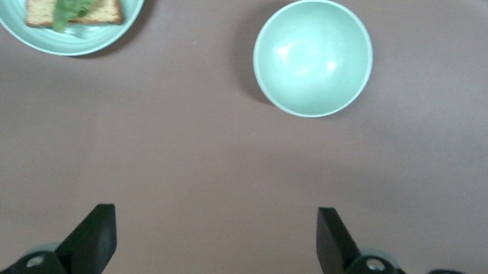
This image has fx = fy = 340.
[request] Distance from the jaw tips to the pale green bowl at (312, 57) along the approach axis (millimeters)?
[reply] 279
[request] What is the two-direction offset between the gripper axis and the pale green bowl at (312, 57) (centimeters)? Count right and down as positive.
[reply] 10.4, -8.7
